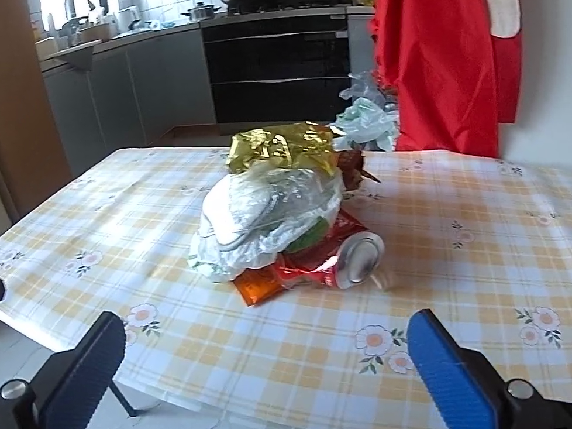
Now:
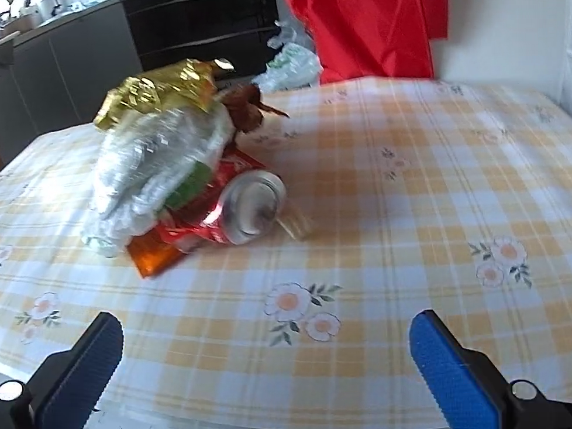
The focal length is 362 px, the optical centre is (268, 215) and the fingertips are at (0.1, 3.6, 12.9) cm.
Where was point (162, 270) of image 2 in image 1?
[264, 301]
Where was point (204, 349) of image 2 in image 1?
[303, 371]
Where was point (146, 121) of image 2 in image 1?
[277, 173]
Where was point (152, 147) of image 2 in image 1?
[285, 198]
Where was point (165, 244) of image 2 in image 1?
[272, 279]
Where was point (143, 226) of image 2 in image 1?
[263, 262]
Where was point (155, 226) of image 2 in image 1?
[271, 263]
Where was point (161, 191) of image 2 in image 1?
[287, 236]
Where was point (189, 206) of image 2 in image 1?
[301, 252]
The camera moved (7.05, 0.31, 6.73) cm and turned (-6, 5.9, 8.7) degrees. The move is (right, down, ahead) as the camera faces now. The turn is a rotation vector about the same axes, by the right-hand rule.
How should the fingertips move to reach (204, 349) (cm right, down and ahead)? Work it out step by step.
Same point in image 1: (303, 371)
Lens distortion: too large to triangulate
Estimated depth: about 27.3 cm
Right of the camera: about -5.1 cm
Down from the camera: about 10.7 cm
Offset = (right, down, depth) - fingertips = (-5.1, 10.7, 27.3) - (0.1, 3.6, 12.9) = (-5.2, 7.1, 14.4) cm
Between the fingers? no
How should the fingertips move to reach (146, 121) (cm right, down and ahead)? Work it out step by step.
Same point in image 1: (277, 173)
Lens distortion: too large to triangulate
Estimated depth: about 30.1 cm
Right of the camera: about -10.8 cm
Down from the camera: about -8.4 cm
Offset = (right, down, depth) - fingertips = (-10.8, -8.4, 30.1) - (0.1, 3.6, 12.9) = (-10.9, -12.0, 17.2) cm
Between the fingers? no
